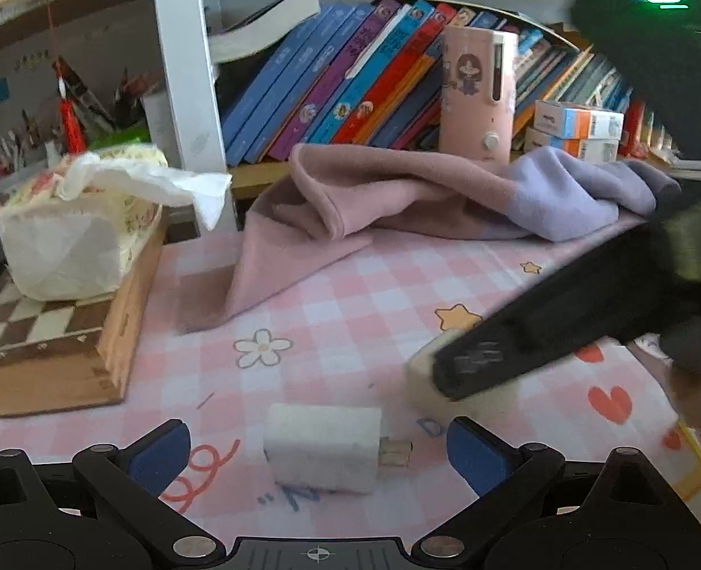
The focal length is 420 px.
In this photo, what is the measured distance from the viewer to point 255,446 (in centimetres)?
21.7

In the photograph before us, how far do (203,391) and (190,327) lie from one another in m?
0.07

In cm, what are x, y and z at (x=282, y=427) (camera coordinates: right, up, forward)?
(-3.0, -6.3, 17.9)

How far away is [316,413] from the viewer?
0.605ft

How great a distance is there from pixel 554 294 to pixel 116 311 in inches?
10.24

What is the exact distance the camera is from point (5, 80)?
47.7cm

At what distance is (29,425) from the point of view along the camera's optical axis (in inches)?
8.49

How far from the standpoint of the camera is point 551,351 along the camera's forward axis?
9.1 centimetres

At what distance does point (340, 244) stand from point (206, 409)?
0.18 meters

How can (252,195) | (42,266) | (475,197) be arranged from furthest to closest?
(252,195), (475,197), (42,266)

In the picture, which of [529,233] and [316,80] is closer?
[529,233]

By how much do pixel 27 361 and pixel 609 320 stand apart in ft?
0.95

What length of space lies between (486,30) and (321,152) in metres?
0.22

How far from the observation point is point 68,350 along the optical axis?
21.0 centimetres

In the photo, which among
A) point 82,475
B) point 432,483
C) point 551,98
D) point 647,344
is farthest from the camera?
point 551,98

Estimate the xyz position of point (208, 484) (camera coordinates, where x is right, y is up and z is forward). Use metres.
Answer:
(-0.074, -0.104, 0.195)

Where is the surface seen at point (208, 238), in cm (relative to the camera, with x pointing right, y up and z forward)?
(-14.5, 5.0, 41.6)

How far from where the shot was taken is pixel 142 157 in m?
0.29

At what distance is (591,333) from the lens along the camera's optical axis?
83mm

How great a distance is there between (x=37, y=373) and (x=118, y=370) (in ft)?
0.19

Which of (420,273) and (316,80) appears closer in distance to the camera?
(420,273)

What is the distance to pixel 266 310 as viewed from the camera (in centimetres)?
31.6

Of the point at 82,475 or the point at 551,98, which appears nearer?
the point at 82,475
